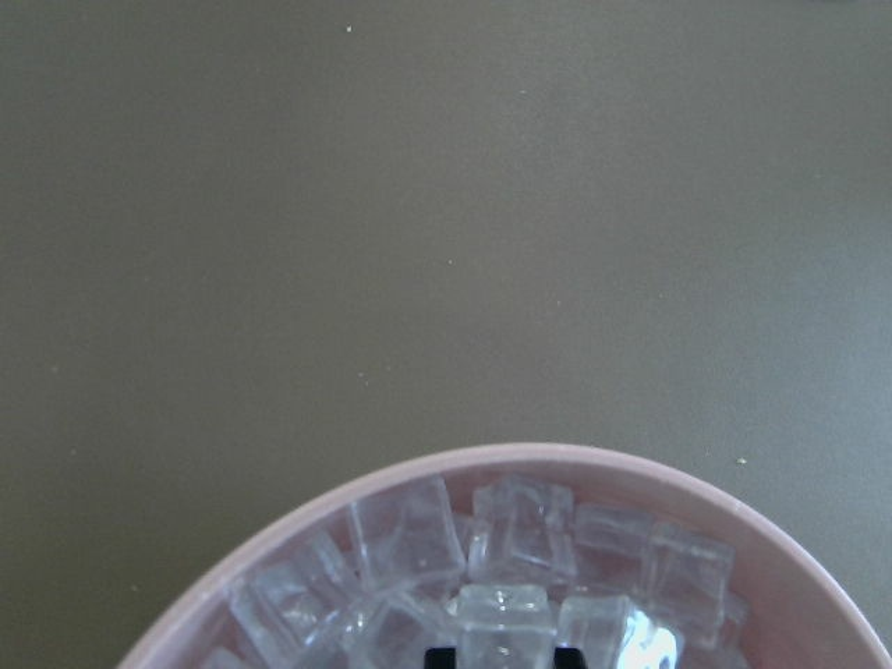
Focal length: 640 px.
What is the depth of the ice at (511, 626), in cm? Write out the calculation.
Actual size ≈ 2.3 cm
Endpoints: (462, 626), (554, 626)
Size in the image = 554 - 462 = 92 px
Distance = focal length · actual size / size in the image = 640 · 2.3 / 92 = 16.0 cm
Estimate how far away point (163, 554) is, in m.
0.211
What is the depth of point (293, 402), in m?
0.226
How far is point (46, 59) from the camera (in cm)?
22.4
